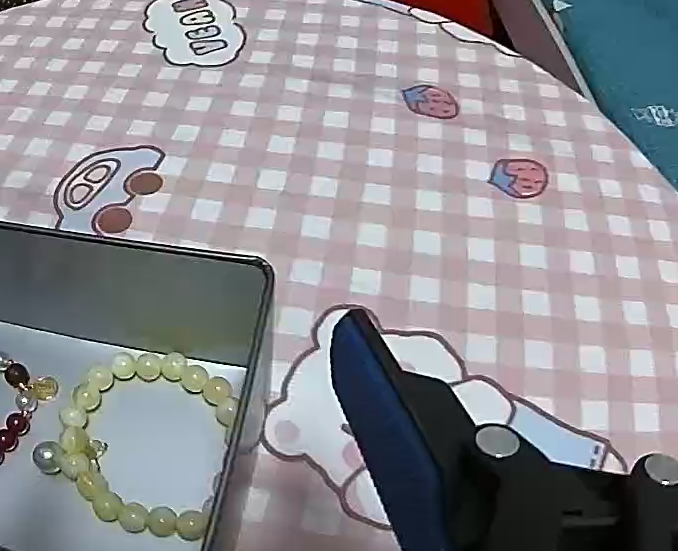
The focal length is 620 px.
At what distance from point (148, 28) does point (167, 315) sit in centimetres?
23.7

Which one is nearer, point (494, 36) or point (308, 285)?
point (308, 285)

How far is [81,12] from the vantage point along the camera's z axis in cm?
36.2

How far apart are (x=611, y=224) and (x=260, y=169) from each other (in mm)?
173

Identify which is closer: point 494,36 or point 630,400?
point 630,400

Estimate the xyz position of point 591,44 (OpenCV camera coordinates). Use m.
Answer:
(0.428, -0.337, 0.892)

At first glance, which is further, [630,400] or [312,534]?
[630,400]

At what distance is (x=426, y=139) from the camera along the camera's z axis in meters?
0.305

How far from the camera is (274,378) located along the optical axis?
0.223 meters

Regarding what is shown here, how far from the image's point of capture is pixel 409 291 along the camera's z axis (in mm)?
250

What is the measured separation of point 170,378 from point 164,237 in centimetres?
7.2

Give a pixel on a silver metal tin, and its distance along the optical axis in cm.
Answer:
[57, 275], 18.5 cm

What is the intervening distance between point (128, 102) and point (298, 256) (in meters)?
0.137

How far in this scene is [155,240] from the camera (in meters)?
0.255

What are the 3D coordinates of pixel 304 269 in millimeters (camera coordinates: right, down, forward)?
(-14, -3, 252)

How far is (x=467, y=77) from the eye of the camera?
0.338m

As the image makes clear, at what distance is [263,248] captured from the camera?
0.844ft

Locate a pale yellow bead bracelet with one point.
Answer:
[148, 437]

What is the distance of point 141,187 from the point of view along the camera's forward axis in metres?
0.272
